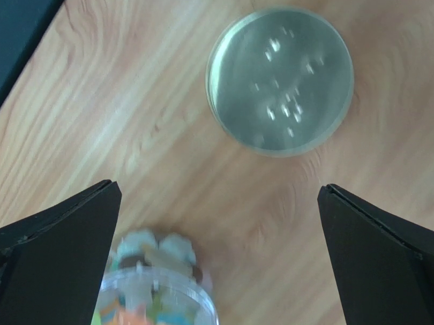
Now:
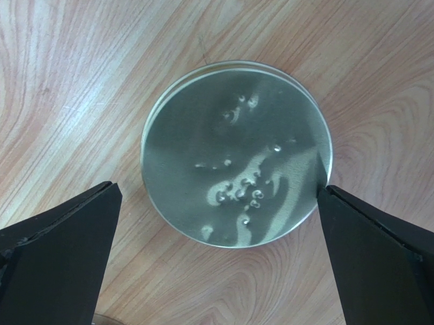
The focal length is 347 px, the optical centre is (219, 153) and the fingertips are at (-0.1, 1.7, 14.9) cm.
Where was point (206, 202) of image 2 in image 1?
[258, 114]
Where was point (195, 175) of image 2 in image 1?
[249, 94]
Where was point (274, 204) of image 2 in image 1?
[310, 114]
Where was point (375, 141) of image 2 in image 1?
[383, 66]
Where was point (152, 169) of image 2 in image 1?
[218, 89]
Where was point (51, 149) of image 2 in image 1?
[135, 82]
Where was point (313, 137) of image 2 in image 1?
[337, 61]
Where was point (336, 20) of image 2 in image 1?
out of view
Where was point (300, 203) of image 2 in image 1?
[329, 113]
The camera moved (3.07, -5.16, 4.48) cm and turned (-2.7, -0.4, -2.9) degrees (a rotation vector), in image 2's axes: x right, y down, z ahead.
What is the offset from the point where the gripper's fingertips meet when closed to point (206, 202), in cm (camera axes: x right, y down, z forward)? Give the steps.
In image 1: (258, 114)
Lens distortion: small
Without the rotation = (258, 114) rotated by (2.7, 0.4, 2.9) degrees = (263, 99)
Parallax in y = 99 - 202 = -103 px
Pixels from centre = 99 - 153 = -54 px
Depth = (focal length * move down - pixels from centre * move ahead) / parallax = (347 * (-5.16) - (-54) * 4.48) / (-103) = (-1790.52 - (-241.92)) / (-103) = -1548.6 / (-103) = 15.0 cm
Right of the camera = (x - centre x) * depth / focal length = (206 - 219) * 15.0 / 347 = -0.6 cm
Down from the camera = (y - centre y) * depth / focal length = (202 - 153) * 15.0 / 347 = 2.1 cm
Offset = (right, down, depth) - fingertips = (-0.6, 2.1, 15.0) - (-0.1, 1.7, 14.9) = (-0.5, 0.4, 0.1) cm
Is that point where the fingertips would close? yes
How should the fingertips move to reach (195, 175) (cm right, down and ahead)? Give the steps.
In image 1: (249, 94)
Lens distortion: small
Without the rotation = (249, 94) rotated by (2.7, 0.4, 2.9) degrees = (255, 79)
Parallax in y = 79 - 175 = -96 px
Pixels from centre = 79 - 153 = -74 px
Depth = (focal length * move down - pixels from centre * move ahead) / parallax = (347 * (-5.16) - (-74) * 4.48) / (-96) = (-1790.52 - (-331.52)) / (-96) = -1459 / (-96) = 15.2 cm
Right of the camera = (x - centre x) * depth / focal length = (195 - 219) * 15.2 / 347 = -1.1 cm
Down from the camera = (y - centre y) * depth / focal length = (175 - 153) * 15.2 / 347 = 1.0 cm
Offset = (right, down, depth) - fingertips = (-1.1, 1.0, 15.2) - (-0.1, 1.7, 14.9) = (-1.0, -0.7, 0.3) cm
Is that point where the fingertips would close? maybe
